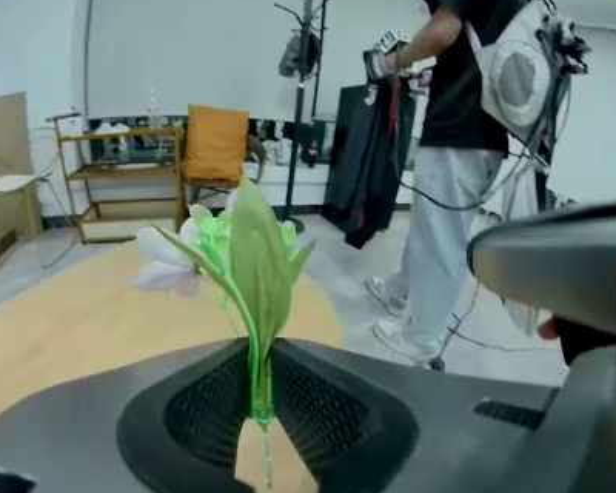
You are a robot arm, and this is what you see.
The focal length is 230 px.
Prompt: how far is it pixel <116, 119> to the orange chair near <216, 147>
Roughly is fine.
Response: 842 millimetres

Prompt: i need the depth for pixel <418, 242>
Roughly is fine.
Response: 749 millimetres

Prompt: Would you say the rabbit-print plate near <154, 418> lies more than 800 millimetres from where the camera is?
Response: not in the image

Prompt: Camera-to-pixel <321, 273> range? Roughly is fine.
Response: 1299 millimetres

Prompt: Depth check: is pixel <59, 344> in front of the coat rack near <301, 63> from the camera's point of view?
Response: yes

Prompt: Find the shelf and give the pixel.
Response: <116, 170>

